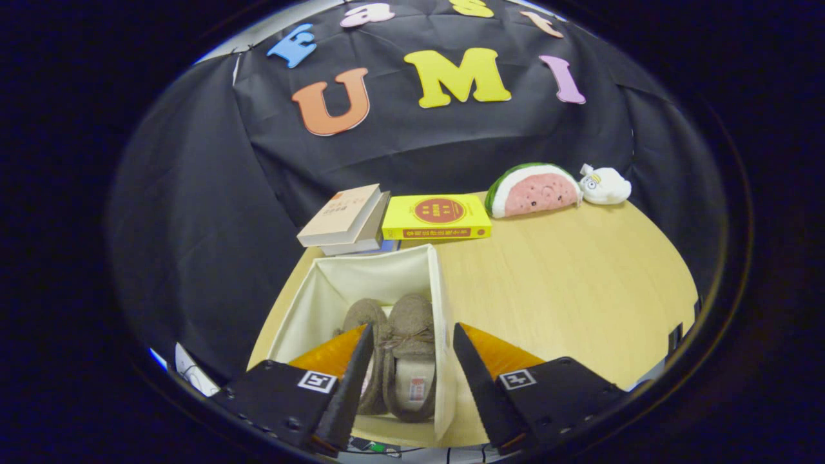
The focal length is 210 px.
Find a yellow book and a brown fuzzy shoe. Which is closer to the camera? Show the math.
Yellow book: pixel (425, 216), depth ≈ 50.9 cm
Brown fuzzy shoe: pixel (408, 388), depth ≈ 20.8 cm
Depths: 20.8 < 50.9
Answer: brown fuzzy shoe
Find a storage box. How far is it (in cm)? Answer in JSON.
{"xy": [345, 279], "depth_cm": 30.1}
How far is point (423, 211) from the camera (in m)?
0.530
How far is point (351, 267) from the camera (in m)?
0.285
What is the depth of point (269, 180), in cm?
73.8
